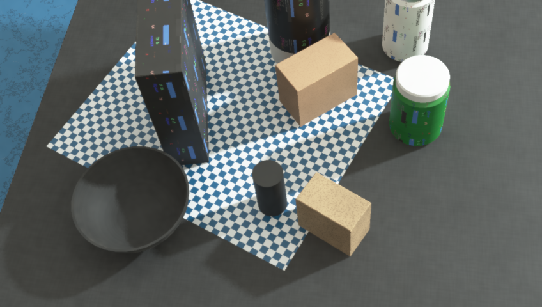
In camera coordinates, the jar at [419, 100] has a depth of 89.5 centimetres.
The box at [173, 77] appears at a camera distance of 83.7 centimetres.
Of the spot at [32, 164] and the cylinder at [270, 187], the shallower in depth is the cylinder at [270, 187].
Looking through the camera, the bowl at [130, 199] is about 97.1 centimetres away.
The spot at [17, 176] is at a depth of 101.0 centimetres.
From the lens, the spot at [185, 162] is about 99.2 centimetres away.
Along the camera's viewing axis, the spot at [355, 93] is 102.9 centimetres out.
